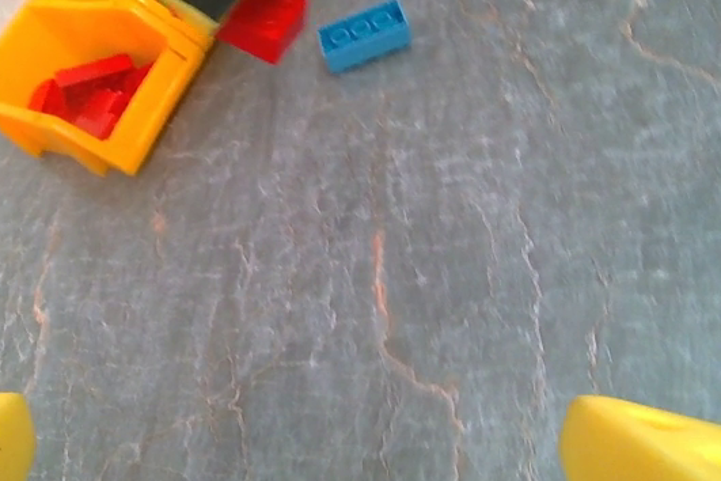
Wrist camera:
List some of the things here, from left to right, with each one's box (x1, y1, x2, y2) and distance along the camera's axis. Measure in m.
1. red toy brick: [29, 79, 73, 121]; 0.473 m
2. red toy brick: [54, 54, 134, 90]; 0.447 m
3. red toy brick: [73, 88, 129, 140]; 0.436 m
4. red toy brick: [119, 64, 152, 98]; 0.452 m

